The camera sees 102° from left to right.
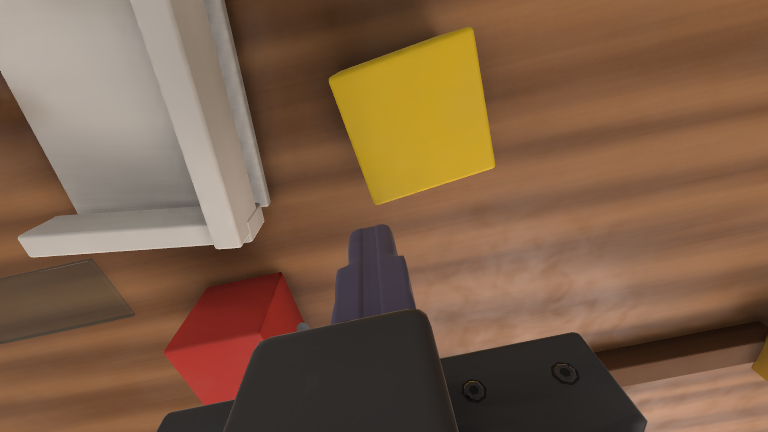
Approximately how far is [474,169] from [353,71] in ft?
0.242

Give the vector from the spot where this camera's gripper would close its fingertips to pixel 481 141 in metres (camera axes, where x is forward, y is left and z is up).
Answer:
(-0.006, -0.051, 0.053)

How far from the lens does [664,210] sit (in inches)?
9.94

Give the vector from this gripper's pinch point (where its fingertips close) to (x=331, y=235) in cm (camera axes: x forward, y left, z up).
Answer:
(8.7, 3.7, 0.2)

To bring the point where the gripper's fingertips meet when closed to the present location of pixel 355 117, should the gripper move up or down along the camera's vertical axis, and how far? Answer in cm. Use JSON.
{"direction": "up", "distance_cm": 6.2}

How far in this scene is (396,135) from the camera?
148mm

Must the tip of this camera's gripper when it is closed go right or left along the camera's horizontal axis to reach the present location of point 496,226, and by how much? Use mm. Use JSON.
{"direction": "right", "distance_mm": 94}

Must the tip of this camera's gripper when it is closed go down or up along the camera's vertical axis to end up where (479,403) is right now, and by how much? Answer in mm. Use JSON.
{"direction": "down", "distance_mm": 18}

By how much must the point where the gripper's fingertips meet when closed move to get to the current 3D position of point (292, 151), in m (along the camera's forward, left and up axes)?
(0.056, 0.058, 0.061)

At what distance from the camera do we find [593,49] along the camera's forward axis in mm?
196

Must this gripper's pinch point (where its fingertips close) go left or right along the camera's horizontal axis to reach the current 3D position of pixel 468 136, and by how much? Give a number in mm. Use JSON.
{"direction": "right", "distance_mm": 45}

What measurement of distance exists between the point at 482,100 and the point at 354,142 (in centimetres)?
6.2

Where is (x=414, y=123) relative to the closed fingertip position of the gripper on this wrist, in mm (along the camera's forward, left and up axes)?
(-11, -18, 60)

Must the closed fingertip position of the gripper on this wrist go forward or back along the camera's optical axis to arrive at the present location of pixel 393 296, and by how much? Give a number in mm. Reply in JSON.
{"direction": "back", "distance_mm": 54}

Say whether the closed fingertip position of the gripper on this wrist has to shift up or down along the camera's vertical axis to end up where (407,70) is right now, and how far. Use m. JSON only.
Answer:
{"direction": "up", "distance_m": 0.080}

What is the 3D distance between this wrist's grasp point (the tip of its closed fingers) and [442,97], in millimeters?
78

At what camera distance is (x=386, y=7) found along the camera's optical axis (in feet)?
0.589

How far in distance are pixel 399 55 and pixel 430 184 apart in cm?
6.1

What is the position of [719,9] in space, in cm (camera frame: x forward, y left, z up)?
(19.0, -20.3, 12.5)

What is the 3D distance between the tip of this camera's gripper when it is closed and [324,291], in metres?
0.130
